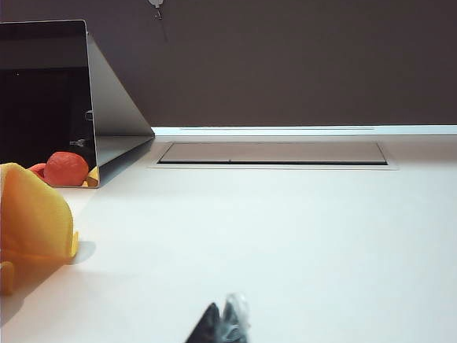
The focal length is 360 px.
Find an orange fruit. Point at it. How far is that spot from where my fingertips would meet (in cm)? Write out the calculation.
Where the fingertips would meet: pixel (222, 309), depth: about 9.6 cm
Orange fruit: pixel (67, 169), depth: about 52.1 cm
Ahead = object depth - fingertip depth = 52.1 - 9.6 = 42.5 cm
Right of the fingertips: about -26.5 cm
Down from the fingertips: about -3.8 cm
Straight-line distance = sqrt(ahead^2 + right^2 + down^2) = sqrt(42.5^2 + (-26.5)^2 + (-3.8)^2) = 50.2 cm
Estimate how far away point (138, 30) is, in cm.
62.5
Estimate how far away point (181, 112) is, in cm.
68.9
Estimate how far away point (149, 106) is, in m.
0.69
